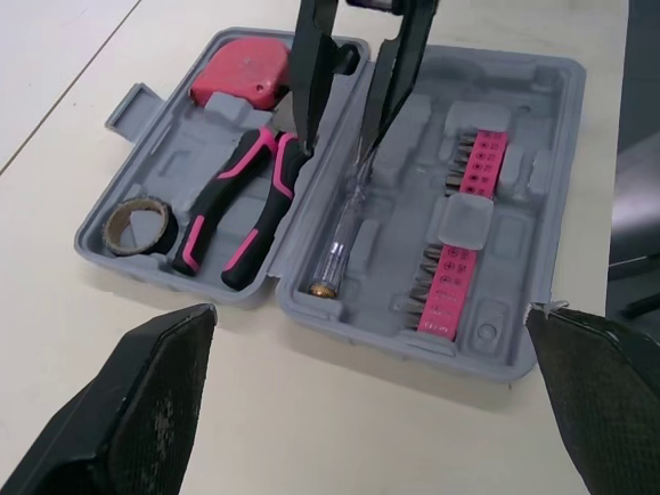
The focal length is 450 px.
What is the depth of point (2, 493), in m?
0.05
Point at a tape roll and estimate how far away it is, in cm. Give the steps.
Pixel: (120, 219)
Edges: (103, 228), (177, 224)
Size in pixels = √((177 - 103)² + (228 - 224)²) = 74 px
Physical size ≈ 4.2 cm
Distance from the camera = focal length · physical size / size in pixels = 450 · 4.2 / 74 = 25.5 cm
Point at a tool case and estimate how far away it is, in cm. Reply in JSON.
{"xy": [520, 96], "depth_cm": 26.2}
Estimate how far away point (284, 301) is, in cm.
20.7
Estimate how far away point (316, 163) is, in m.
0.25
